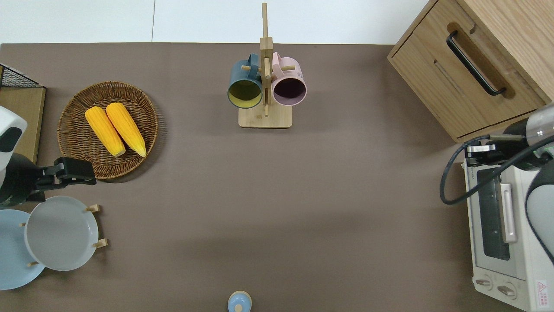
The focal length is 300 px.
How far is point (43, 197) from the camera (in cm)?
51.7
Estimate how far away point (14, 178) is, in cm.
37.3
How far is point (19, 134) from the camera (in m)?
0.354
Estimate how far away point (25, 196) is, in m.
0.396
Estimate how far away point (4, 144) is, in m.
0.342
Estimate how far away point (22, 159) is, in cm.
39.7
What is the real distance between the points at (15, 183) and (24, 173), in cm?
1.8
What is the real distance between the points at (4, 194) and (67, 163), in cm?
8.1
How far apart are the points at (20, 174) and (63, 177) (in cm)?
7.7
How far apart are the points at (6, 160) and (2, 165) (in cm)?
0.8
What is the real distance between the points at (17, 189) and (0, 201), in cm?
2.1
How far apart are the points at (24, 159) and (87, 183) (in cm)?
10.8
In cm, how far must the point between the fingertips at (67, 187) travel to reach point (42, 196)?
4.2
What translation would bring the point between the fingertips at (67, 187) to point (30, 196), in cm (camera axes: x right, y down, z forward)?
-3.8, 1.2, -3.1
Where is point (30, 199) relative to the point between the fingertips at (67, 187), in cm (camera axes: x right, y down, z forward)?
-3.7, 1.6, -3.4
